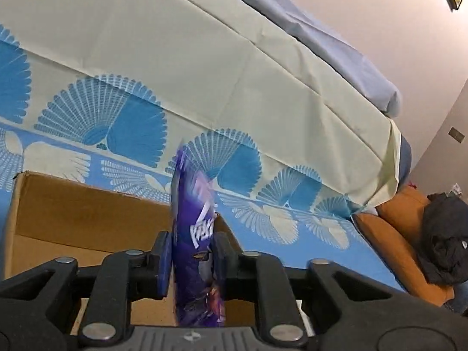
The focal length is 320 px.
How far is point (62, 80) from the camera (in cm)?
52.0
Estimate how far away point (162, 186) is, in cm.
66.6
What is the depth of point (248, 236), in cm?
68.7
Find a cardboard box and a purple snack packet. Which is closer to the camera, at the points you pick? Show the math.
Cardboard box: pixel (57, 217), depth: about 34.5 cm
Purple snack packet: pixel (197, 296), depth: about 12.9 cm
Depths: 12.9 < 34.5
Closer: purple snack packet
